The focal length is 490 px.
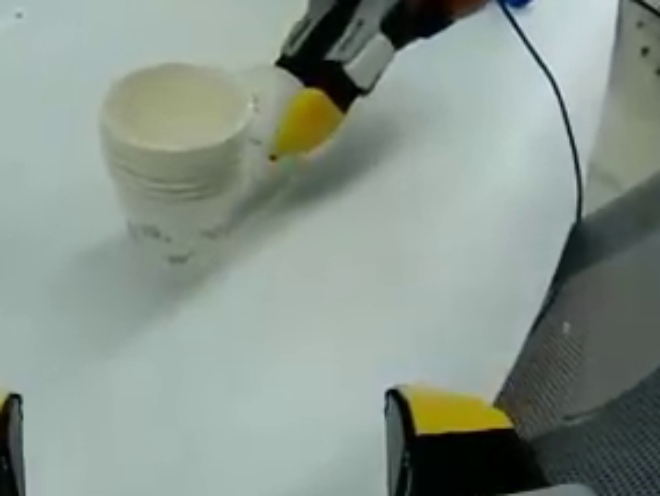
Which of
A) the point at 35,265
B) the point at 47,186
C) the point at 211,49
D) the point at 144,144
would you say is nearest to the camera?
the point at 144,144

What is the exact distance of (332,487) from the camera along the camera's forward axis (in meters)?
0.236

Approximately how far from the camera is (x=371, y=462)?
0.249m

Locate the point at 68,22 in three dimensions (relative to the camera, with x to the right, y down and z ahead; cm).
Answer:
(-28.4, -24.9, 44.3)

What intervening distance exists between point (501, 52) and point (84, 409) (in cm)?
61.4

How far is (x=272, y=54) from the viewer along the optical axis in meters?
0.466

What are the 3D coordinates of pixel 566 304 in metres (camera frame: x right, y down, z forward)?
(0.198, 0.052, 0.370)

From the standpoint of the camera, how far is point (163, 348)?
25.9 centimetres

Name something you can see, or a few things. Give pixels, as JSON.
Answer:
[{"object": "grey mesh chair", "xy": [654, 355]}, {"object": "black cable", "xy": [554, 86]}]

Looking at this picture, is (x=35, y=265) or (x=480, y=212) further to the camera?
(x=480, y=212)

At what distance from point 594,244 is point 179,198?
1.151ft

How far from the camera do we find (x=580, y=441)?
26.4 cm

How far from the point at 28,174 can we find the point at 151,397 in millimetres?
194

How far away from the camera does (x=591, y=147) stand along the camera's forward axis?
0.496 m

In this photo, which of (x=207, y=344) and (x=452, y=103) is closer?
(x=207, y=344)

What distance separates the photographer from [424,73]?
0.505 metres

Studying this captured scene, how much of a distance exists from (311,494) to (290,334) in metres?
0.096

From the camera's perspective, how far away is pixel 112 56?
413 mm
